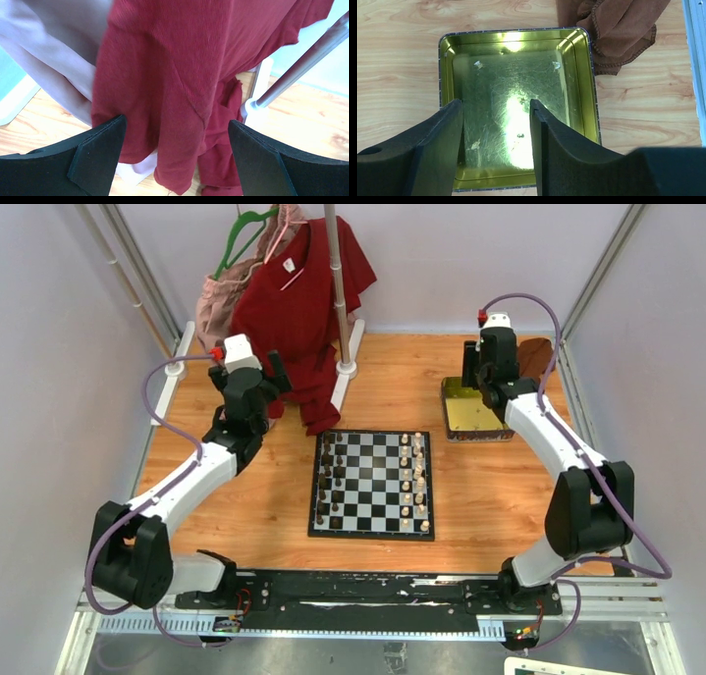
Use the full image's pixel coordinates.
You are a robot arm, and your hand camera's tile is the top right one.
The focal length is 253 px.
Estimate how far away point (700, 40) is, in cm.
38.3
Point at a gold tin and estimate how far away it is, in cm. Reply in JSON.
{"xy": [518, 68], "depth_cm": 32.8}
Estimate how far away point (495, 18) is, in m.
0.340
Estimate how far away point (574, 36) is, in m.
0.307
